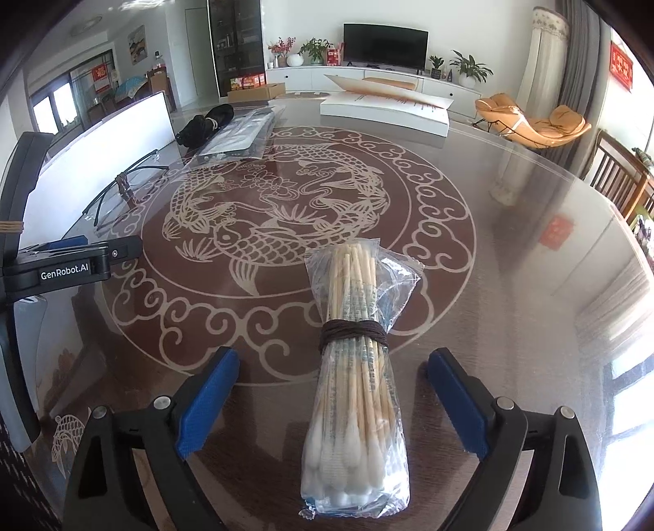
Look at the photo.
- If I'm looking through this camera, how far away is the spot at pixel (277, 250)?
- 17.7 centimeters.
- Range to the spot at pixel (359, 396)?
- 8.4 centimeters.
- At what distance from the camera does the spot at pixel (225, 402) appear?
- 11.3 centimeters.
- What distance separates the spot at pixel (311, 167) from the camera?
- 24.9 centimeters.
